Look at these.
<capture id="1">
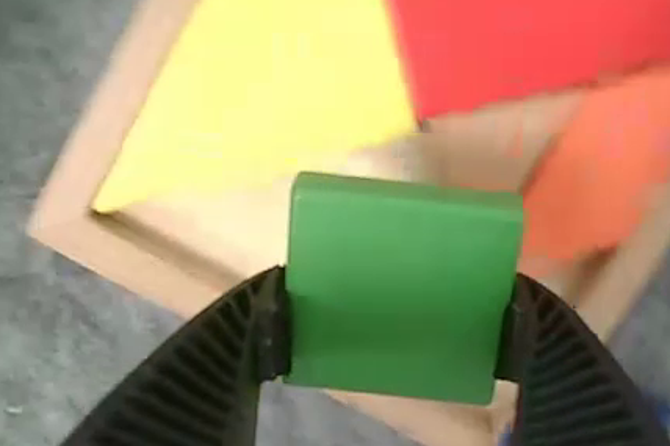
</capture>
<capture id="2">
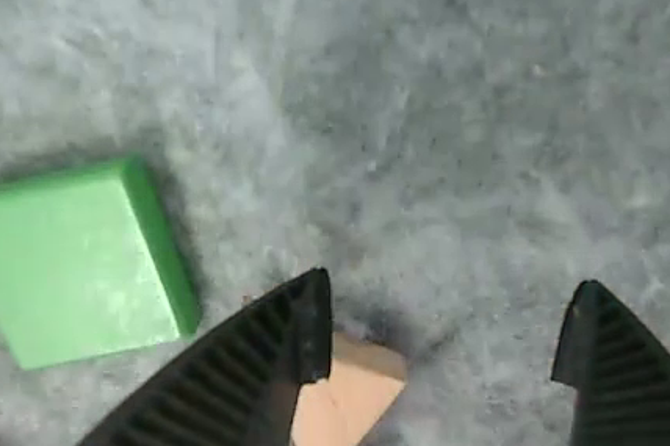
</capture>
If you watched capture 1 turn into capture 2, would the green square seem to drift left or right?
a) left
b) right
a)
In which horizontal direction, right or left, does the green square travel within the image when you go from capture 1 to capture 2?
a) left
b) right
a)
